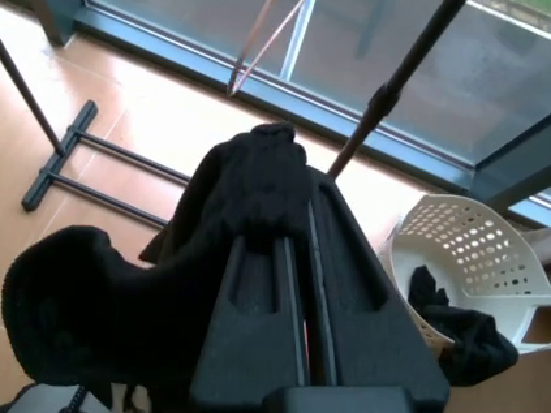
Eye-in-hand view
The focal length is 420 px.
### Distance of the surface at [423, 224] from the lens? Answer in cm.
125.8 cm.

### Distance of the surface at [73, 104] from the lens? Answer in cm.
134.6 cm.

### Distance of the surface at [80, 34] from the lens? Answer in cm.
143.8 cm.

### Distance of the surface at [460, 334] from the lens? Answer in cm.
103.4 cm.

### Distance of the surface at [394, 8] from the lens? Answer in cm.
103.8 cm.

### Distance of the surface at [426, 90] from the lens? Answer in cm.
124.9 cm.

